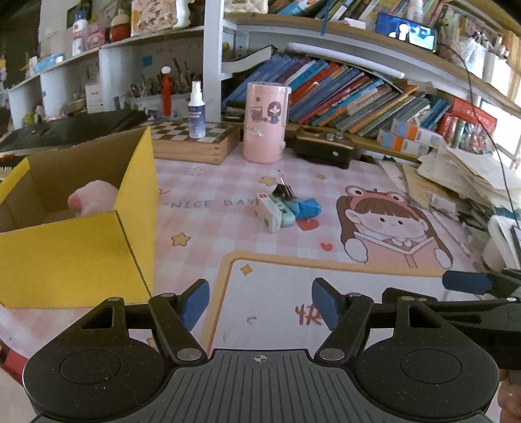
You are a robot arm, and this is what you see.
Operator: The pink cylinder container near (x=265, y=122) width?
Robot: 81 mm
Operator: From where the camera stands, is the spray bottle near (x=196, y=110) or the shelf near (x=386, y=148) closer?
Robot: The spray bottle
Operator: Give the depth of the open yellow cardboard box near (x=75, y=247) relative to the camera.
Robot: 156 mm
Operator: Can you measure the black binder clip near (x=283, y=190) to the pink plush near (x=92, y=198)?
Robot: 265 mm
